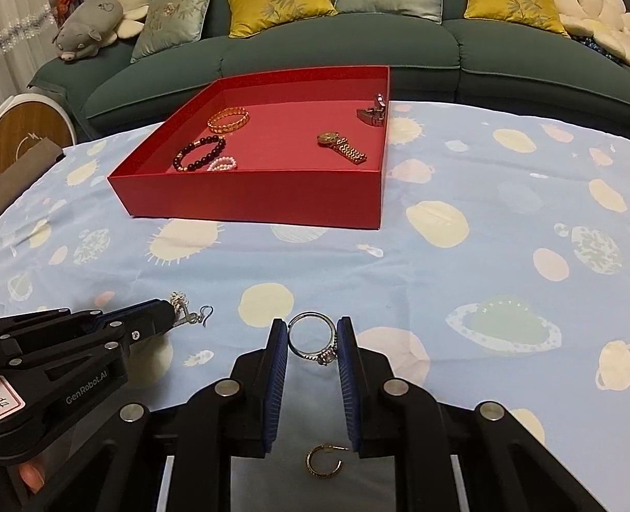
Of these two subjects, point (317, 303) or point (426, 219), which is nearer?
point (317, 303)

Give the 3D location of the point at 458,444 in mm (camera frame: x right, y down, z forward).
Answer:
(35, 47, 63)

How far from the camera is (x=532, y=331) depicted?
0.492 feet

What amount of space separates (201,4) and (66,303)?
4.598ft

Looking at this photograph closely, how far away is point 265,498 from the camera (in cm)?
11.7

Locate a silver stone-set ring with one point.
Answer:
[313, 337]

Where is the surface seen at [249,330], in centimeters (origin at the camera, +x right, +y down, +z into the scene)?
(-3.8, 4.4, 18.1)

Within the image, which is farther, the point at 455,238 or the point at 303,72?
the point at 303,72

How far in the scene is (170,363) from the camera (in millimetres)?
172

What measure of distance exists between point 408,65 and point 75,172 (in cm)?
80.6

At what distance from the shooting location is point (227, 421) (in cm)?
7.1

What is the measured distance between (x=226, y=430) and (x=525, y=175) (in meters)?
0.297

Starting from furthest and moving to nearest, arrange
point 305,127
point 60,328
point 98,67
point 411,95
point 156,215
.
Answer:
point 98,67 → point 411,95 → point 305,127 → point 156,215 → point 60,328

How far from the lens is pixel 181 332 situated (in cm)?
18.6

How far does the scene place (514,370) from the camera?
0.139 metres

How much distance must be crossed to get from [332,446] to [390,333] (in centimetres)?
6.8

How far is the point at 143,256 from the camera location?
23.7 cm

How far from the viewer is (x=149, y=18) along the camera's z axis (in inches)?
41.25
